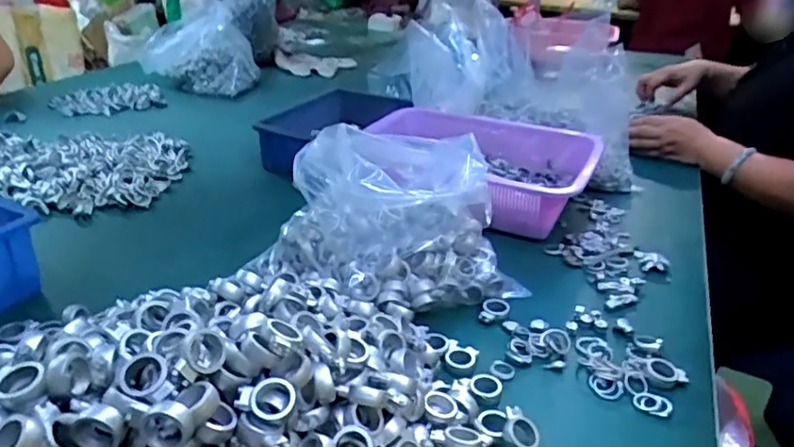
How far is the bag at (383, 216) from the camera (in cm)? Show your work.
Opposite edges: (269, 255), (495, 255)
Real size: about 21.5 cm
Size in the image = 495 - 269 = 226 px
Focal length: about 600 px
Depth = focal length * real size / size in the image = 600 * 21.5 / 226 = 57.1 cm
